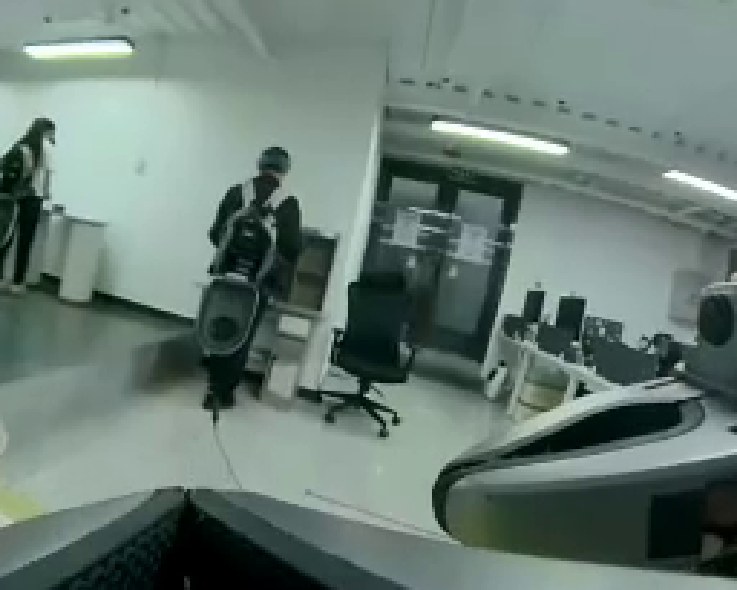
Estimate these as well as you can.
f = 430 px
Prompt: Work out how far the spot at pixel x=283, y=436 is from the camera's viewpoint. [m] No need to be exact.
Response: 2.63 m

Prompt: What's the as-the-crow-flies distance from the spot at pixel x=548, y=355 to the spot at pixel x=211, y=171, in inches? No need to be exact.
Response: 133 in

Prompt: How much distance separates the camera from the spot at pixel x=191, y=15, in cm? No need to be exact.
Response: 294 cm

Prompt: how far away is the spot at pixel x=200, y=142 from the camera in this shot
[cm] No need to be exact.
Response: 333 cm

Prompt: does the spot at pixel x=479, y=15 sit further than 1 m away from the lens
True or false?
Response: true

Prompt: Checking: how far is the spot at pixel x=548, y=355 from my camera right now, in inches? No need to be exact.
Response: 165 in

